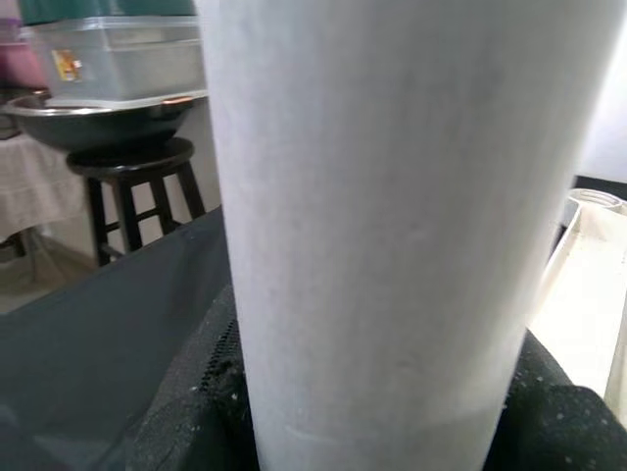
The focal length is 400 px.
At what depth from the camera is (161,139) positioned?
2.799ft

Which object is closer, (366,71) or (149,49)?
(366,71)

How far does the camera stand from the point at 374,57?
0.125ft

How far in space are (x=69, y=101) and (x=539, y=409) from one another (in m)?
0.951

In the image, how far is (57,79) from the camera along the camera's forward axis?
0.793 meters

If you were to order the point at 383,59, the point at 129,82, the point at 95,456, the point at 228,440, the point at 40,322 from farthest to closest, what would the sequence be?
1. the point at 129,82
2. the point at 40,322
3. the point at 95,456
4. the point at 228,440
5. the point at 383,59

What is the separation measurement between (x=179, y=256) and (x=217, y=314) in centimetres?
34.5

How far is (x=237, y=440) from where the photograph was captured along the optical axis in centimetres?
6.2

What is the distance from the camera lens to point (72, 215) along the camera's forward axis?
3.182 feet

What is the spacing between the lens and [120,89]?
2.393ft

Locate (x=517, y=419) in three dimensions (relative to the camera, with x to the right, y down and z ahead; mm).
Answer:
(32, 29, 61)

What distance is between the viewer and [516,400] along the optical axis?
0.204ft

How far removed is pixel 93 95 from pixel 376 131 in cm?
88.3

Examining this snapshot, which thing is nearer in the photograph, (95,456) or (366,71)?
(366,71)

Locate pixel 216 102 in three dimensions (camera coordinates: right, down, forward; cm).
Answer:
(-1.2, -1.6, 4.8)

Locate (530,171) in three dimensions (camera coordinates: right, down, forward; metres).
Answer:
(0.025, -0.007, 0.044)

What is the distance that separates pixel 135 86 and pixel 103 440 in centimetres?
69.1

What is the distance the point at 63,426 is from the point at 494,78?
286 mm

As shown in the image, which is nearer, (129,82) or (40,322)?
(40,322)

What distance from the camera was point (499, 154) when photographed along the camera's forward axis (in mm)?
42

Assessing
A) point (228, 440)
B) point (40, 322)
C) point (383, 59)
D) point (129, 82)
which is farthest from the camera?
point (129, 82)

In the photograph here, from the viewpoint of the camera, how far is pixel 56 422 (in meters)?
0.237

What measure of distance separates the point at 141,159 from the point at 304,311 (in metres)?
0.873
